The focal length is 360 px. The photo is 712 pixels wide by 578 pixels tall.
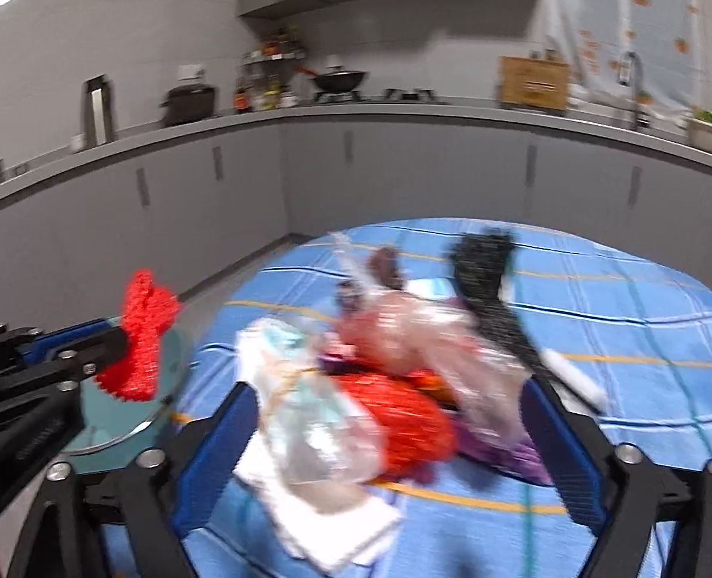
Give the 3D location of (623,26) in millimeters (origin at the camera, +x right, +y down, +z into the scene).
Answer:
(1373, -1399, 1141)

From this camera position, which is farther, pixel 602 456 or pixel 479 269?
pixel 479 269

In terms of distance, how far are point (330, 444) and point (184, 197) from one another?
1.50m

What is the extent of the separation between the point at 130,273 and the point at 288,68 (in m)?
1.74

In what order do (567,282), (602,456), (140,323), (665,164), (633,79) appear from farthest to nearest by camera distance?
(633,79) > (665,164) > (567,282) > (140,323) > (602,456)

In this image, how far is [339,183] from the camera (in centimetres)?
175.8

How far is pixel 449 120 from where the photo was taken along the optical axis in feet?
4.40

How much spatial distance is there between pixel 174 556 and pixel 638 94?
6.681 ft

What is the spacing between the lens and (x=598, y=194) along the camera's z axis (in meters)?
1.15

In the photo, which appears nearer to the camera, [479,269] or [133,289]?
[479,269]

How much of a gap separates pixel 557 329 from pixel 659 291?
0.587 feet

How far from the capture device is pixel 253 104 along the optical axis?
210.0 cm

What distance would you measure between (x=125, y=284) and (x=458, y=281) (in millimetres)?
1412

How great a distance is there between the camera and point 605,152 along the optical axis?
106.6cm

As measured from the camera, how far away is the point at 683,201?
0.95 meters

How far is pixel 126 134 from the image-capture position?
1.50 m

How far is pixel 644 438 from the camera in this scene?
0.19 metres

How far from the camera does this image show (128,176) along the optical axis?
1130 millimetres

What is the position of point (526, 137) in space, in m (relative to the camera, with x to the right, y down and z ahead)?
(0.650, -0.589, 1.211)

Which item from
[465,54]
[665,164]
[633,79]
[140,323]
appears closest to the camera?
[140,323]

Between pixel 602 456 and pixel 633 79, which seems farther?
pixel 633 79

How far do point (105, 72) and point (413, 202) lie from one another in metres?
1.72

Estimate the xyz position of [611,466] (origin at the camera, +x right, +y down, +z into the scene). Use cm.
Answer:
(5.7, 4.1, 6.1)
